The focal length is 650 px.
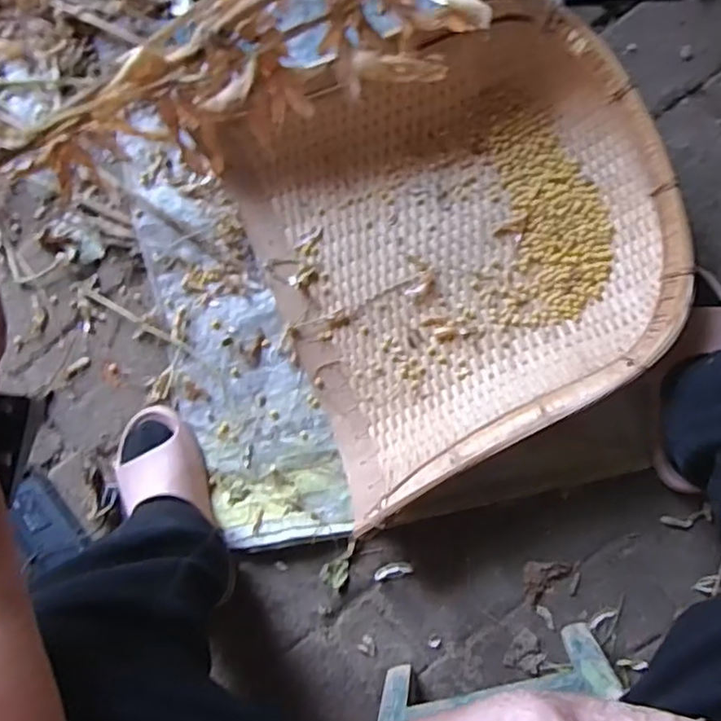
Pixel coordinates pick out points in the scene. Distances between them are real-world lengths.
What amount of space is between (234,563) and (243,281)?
336 mm

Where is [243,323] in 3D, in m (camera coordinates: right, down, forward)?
(-0.136, -0.042, 0.781)

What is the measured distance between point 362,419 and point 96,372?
341mm

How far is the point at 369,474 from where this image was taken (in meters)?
0.722

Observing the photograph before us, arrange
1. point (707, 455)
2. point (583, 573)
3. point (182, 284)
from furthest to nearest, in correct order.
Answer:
point (182, 284), point (583, 573), point (707, 455)

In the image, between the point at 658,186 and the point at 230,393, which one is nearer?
the point at 658,186

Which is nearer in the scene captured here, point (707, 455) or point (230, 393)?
point (707, 455)

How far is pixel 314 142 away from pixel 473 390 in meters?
0.327

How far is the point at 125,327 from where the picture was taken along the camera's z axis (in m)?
0.820

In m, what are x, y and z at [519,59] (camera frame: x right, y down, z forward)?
(0.170, -0.317, 0.702)

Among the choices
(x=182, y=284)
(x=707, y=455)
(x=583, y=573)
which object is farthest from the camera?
(x=182, y=284)

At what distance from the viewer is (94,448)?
814mm

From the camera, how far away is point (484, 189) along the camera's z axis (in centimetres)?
73.4

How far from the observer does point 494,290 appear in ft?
2.401

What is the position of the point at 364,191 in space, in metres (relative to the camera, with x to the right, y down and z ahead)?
(0.006, -0.191, 0.753)

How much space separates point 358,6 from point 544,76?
1.627 feet

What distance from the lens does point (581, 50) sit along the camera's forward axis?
2.075 ft

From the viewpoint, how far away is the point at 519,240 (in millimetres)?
727

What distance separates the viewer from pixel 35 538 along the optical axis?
2.563 feet

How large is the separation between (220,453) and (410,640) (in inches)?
12.57

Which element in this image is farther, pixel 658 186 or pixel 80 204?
pixel 80 204

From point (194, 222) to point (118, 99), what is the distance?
1.677ft

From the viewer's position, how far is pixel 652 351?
598 millimetres
